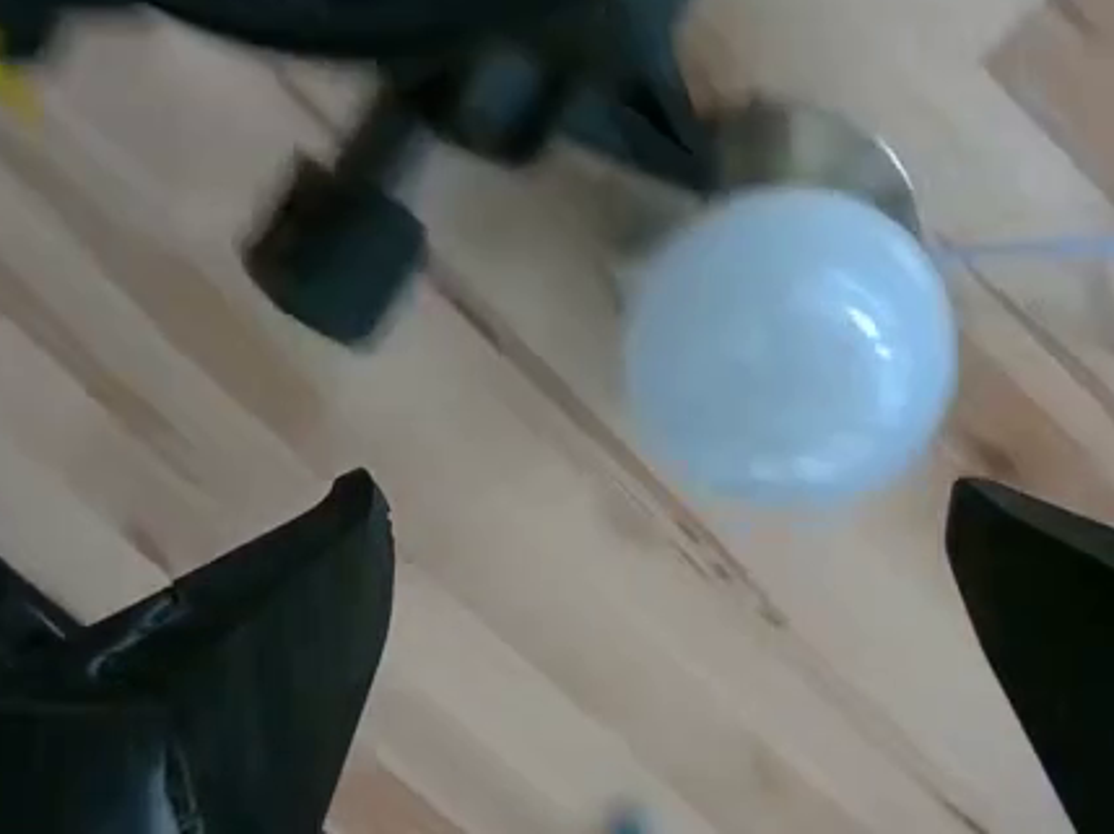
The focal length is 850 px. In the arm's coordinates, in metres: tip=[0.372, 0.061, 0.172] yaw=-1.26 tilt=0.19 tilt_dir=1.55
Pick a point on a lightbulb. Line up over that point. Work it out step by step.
Lightbulb: pixel (788, 346)
Going straight down, the gripper lands at: (699, 396)
Error right in the picture ~ 0.015 m
Error up in the picture ~ 0.011 m
Picture right, in the arm's axes = (cos(yaw), sin(yaw)) = (cos(-1.26), sin(-1.26)) = (0.306, -0.952)
Picture up, in the arm's axes = (-sin(yaw), cos(yaw)) = (0.952, 0.306)
Move = error right * picture right + error up * picture up = 0.015 * (0.306, -0.952) + 0.011 * (0.952, 0.306) = (0.015, -0.011) m
Goal = tip + move = (0.372, 0.061) + (0.015, -0.011) = (0.387, 0.050) m
Distance to move = sqrt(0.015**2 + (-0.011)**2) = 0.019 m
Already lined up (within 0.02 m)? 0.019 < 0.02, so yes
